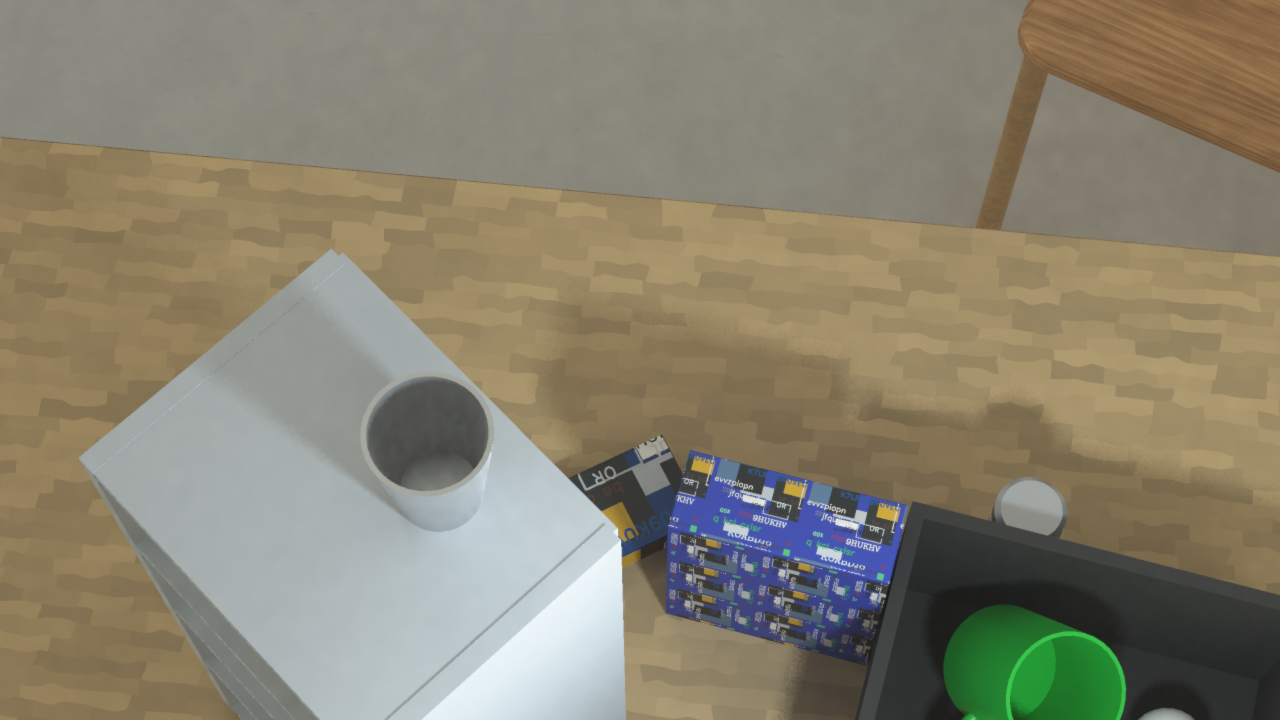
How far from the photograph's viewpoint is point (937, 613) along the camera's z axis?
1.96m

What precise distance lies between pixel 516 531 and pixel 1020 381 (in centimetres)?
72.0

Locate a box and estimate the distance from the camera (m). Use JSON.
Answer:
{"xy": [780, 556], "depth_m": 1.759}

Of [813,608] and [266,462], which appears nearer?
[266,462]

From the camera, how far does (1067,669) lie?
72.84 inches

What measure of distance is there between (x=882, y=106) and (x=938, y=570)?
1.15 metres

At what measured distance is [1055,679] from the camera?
1867 millimetres

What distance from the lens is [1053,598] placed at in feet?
6.21

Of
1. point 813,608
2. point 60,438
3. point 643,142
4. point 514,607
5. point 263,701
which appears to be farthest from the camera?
point 643,142

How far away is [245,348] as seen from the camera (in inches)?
57.62

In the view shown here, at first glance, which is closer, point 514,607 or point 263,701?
point 514,607

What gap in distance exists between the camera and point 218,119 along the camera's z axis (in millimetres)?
2956

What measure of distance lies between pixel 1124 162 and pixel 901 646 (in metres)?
1.14

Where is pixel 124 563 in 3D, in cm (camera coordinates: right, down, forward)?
(-40.0, 15.8, 197.6)

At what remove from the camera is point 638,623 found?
6.421ft

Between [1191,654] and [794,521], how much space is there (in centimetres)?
36.4

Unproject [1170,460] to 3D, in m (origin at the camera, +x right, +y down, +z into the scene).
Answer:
(0.418, 0.079, 2.007)

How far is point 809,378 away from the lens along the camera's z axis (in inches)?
80.07
